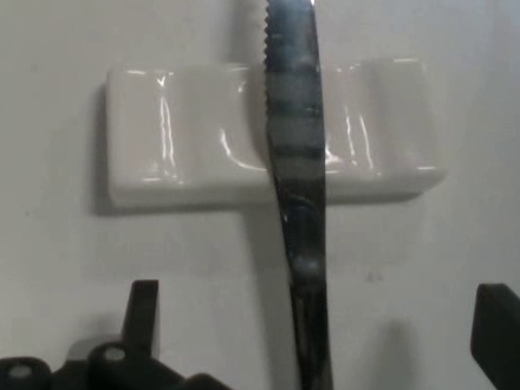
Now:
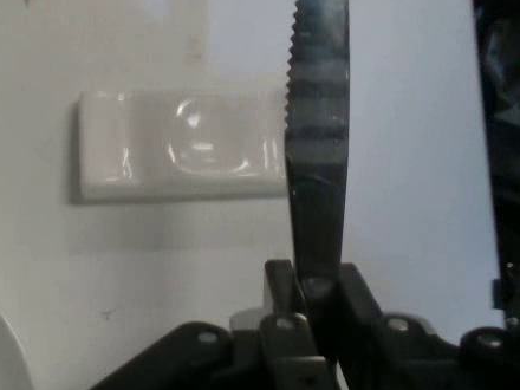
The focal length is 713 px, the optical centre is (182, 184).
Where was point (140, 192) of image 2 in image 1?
[186, 196]
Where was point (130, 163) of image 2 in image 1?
[174, 159]
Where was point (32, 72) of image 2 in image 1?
[48, 49]
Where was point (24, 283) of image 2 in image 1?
[37, 317]
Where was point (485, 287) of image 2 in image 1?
out of view
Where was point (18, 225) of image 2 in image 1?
[29, 242]
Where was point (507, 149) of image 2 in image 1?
out of view
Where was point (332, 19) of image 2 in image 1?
moved
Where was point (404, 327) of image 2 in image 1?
on the gripper
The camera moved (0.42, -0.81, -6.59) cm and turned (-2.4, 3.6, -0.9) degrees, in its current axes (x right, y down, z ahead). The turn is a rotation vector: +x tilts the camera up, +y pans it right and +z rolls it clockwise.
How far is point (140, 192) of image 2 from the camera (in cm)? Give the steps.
Same point in image 1: (186, 196)
Lens distortion: small
With the camera's turn undone = (186, 196) rotated by (2.4, -3.6, 0.9) degrees = (141, 166)
Disparity in y = 166 − 192 = -26 px
Pixels from centre = 166 − 184 = -18 px
Depth = (focal length × move down − pixels from centre × move ahead) ÷ disparity = (713 × (-0.81) − (-18) × (-6.59)) ÷ (-26) = (-577.53 − 118.62) ÷ (-26) = -696.15 ÷ (-26) = 26.8 cm
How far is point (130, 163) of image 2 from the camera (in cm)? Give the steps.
Same point in image 1: (174, 159)
Lens distortion: small
With the camera's turn undone = (174, 159) rotated by (2.4, -3.6, 0.9) degrees = (130, 128)
Disparity in y = 128 − 163 = -35 px
Pixels from centre = 128 − 184 = -56 px
Depth = (focal length × move down − pixels from centre × move ahead) ÷ disparity = (713 × (-0.81) − (-56) × (-6.59)) ÷ (-35) = (-577.53 − 369.04) ÷ (-35) = -946.57 ÷ (-35) = 27.0 cm
